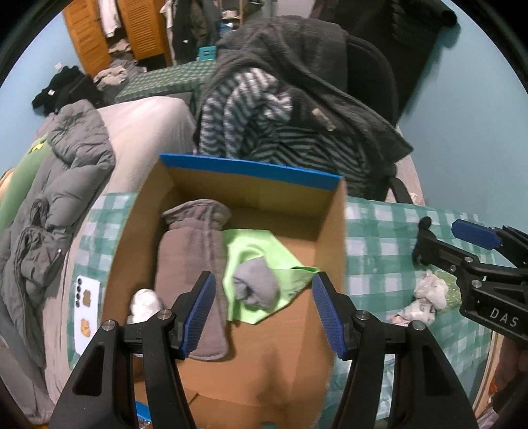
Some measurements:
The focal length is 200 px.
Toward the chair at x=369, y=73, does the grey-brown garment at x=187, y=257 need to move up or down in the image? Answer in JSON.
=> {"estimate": "up"}
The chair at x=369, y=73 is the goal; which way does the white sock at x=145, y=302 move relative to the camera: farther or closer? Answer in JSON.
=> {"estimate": "farther"}
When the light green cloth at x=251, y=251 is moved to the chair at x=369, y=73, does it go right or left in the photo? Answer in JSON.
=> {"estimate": "right"}
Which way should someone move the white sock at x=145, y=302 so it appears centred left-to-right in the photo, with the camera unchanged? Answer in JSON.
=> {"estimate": "right"}
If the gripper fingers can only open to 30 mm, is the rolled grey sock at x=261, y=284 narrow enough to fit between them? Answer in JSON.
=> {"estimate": false}
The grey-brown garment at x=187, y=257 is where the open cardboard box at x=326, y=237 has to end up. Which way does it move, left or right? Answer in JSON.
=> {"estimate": "left"}
